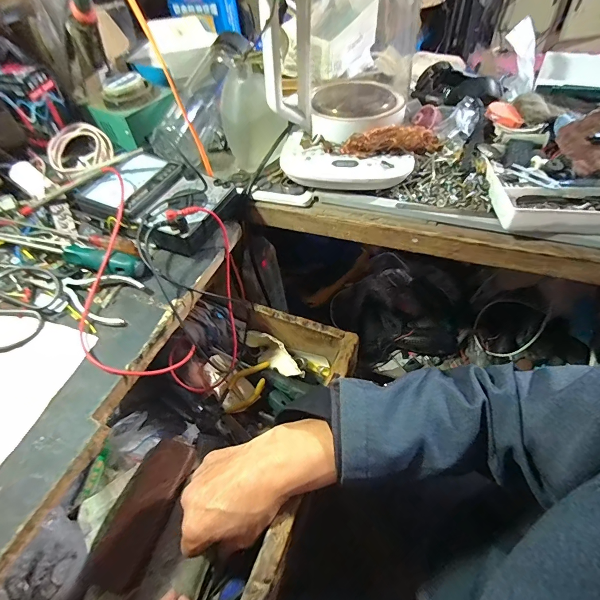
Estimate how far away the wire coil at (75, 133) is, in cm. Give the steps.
Opposite edges: (48, 161), (108, 137)
Actual span ≈ 9.4 cm
Span in the image = √((108 - 48)² + (161 - 137)²) = 65 px
Focal length ≈ 350 px
Distance from the camera = focal length · actual span / span in the image = 350 · 9.4 / 65 = 50.6 cm
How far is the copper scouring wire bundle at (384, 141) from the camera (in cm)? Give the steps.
Opposite edges: (339, 149), (441, 143)
Actual span ≈ 13.0 cm
Span in the image = √((441 - 339)² + (149 - 143)²) = 102 px
Distance from the camera = focal length · actual span / span in the image = 350 · 13.0 / 102 = 44.6 cm
